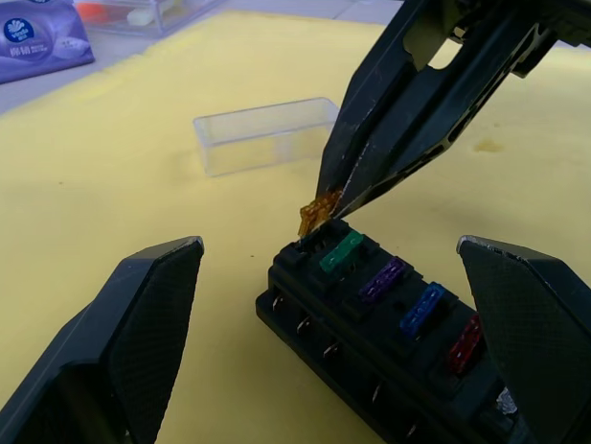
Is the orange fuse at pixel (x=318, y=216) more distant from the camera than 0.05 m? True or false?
true
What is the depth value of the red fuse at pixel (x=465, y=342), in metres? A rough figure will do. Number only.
0.11
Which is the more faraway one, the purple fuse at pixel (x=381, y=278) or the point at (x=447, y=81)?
purple fuse at pixel (x=381, y=278)
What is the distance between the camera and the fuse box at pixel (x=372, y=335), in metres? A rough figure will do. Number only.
0.12
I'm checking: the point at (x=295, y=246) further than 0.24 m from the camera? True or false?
false
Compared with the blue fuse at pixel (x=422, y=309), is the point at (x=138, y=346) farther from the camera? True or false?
false
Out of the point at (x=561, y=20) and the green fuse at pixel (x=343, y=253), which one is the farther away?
green fuse at pixel (x=343, y=253)
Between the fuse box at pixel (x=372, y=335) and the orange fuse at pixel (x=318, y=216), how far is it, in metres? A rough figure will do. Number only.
0.04
